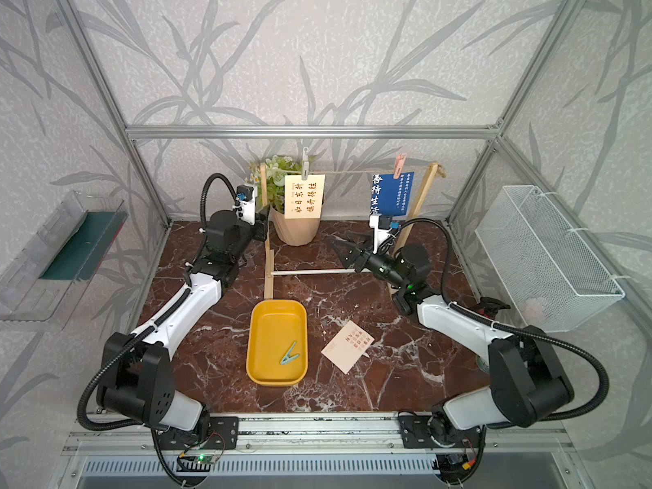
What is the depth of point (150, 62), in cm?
82.3
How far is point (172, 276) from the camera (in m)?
1.05
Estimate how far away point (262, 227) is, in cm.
71.5
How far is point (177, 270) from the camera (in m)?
1.08
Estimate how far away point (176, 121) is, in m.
0.95
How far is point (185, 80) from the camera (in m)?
0.86
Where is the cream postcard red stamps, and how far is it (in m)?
(351, 342), 0.898 m
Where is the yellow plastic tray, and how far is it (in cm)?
(274, 327), 92.1 cm
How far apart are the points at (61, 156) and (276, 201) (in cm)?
57.9
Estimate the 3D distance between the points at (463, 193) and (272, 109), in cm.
78.0
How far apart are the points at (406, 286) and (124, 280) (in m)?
0.88
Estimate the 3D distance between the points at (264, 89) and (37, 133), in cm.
56.5
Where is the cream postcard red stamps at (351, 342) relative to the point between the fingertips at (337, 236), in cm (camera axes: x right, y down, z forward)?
6.0, 31.4, 12.7
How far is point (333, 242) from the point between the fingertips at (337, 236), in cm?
4.5
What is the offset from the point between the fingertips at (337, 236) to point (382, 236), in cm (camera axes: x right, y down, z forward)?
9.4, 0.2, -7.2
